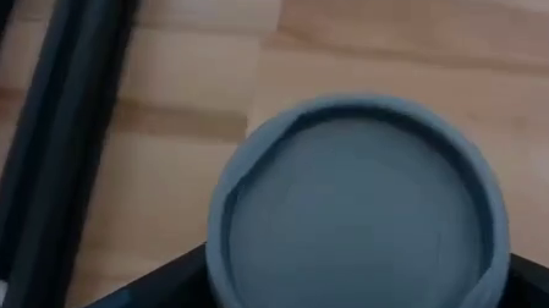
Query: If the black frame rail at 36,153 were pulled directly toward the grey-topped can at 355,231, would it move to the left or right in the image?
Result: right
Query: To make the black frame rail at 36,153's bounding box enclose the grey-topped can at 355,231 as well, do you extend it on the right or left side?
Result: right
